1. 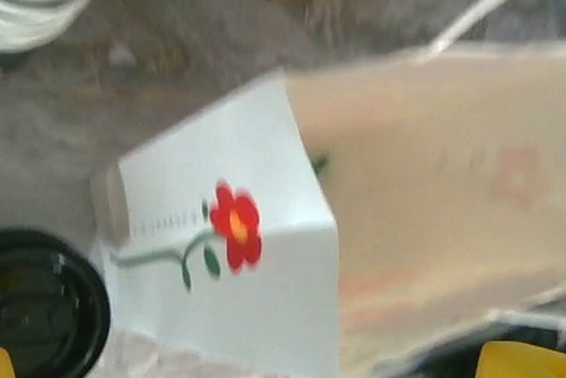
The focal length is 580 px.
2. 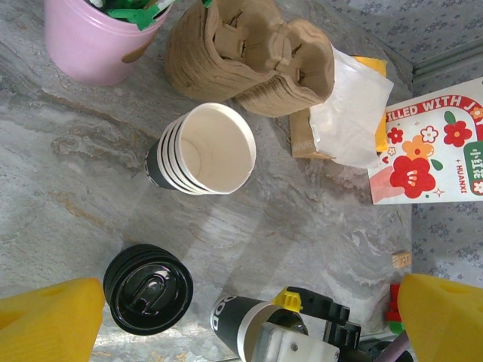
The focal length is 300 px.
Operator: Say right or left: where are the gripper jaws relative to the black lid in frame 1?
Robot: right
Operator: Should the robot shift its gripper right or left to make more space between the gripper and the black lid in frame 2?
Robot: right
